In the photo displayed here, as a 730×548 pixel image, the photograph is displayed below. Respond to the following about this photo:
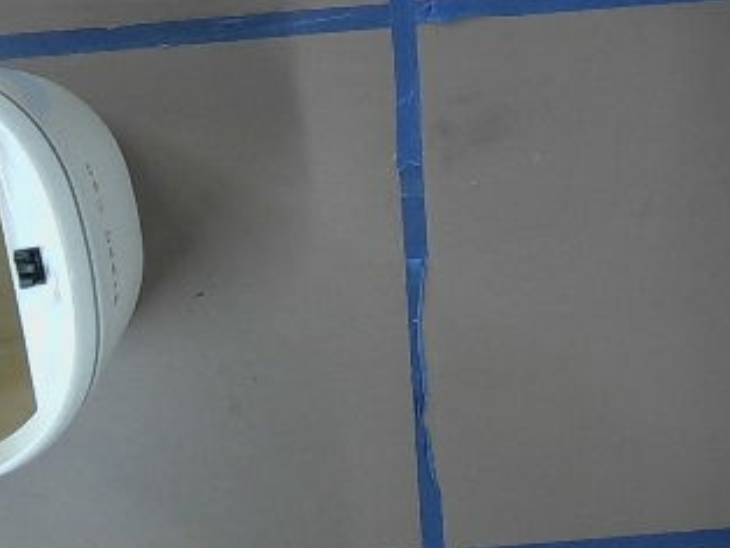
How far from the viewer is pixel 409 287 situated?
45.4 centimetres

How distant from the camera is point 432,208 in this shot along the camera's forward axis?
44.7 cm

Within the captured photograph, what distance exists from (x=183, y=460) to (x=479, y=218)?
0.164 meters

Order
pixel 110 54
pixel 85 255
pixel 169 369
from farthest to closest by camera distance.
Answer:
1. pixel 169 369
2. pixel 110 54
3. pixel 85 255

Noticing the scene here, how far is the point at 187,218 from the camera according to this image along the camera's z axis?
1.455ft

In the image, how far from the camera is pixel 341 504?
47.3 cm

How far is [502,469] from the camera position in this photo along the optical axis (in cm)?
47.2

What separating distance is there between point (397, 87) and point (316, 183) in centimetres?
5.1

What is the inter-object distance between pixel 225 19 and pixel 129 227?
0.301 ft

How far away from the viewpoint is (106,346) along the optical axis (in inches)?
14.06

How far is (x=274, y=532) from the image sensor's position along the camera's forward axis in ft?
1.559

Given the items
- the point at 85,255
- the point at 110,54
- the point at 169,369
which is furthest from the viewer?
the point at 169,369

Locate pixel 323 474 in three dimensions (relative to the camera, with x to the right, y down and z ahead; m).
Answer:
(-0.018, 0.087, 0.470)

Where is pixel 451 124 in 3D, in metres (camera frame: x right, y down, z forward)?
(0.035, -0.061, 0.439)

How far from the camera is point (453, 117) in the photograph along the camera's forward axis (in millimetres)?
439

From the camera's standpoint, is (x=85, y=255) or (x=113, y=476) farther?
(x=113, y=476)

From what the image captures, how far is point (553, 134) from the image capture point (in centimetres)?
44.1

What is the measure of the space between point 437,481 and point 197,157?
6.83 inches

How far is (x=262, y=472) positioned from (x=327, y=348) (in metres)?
0.062

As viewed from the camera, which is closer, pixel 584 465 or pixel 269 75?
pixel 269 75

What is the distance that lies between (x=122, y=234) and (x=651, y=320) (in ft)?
0.731

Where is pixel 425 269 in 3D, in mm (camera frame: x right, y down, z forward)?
(25, -2, 452)
